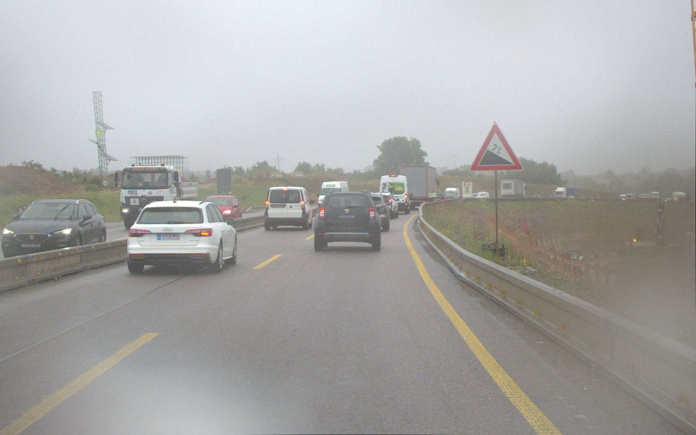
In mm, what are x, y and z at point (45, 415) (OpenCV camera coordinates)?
(-2077, 1387, 8587)

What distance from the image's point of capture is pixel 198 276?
2278 cm

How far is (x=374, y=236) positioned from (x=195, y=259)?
10600 millimetres

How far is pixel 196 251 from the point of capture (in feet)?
74.4

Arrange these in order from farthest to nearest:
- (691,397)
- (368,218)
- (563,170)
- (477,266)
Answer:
(368,218)
(563,170)
(477,266)
(691,397)

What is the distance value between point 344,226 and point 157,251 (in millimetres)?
10685

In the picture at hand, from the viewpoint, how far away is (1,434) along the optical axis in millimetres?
7882

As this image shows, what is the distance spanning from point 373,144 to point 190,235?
5.81 meters

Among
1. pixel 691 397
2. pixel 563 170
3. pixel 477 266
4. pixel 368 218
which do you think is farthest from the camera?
pixel 368 218

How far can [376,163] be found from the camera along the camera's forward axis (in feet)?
88.8

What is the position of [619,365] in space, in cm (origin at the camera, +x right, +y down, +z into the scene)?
(225, 125, 1022)

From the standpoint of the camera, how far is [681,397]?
8138 mm

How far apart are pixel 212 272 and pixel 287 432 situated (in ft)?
48.9

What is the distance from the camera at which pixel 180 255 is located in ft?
74.5

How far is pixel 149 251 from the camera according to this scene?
2267cm

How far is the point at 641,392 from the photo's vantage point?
9273 mm

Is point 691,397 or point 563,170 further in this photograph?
point 563,170

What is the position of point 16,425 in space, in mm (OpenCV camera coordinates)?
(-2163, 1383, 8159)

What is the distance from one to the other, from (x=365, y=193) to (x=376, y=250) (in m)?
5.77

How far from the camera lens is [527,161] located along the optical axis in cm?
2691

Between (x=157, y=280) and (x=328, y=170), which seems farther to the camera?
(x=328, y=170)

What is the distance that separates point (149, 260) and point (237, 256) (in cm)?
162

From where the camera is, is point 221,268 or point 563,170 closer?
point 221,268
